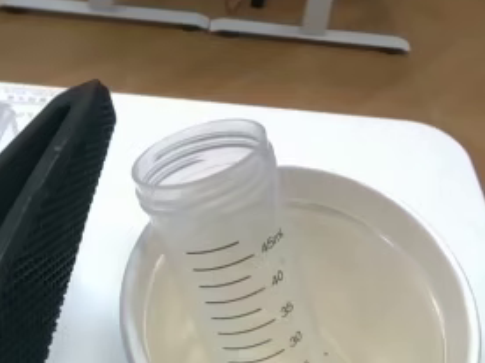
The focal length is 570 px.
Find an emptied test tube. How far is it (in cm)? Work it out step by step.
Pixel: (215, 263)
Edge pixels: (186, 297), (296, 264)
Apparent size = √((296 - 186)² + (297 - 264)²) = 115 px
Physical size ≈ 2.7 cm
Distance from the camera = focal length · physical size / apparent size = 570 · 2.7 / 115 = 13.4 cm
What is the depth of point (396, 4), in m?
1.943
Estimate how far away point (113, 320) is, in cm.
20.8
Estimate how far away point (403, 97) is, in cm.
154.8
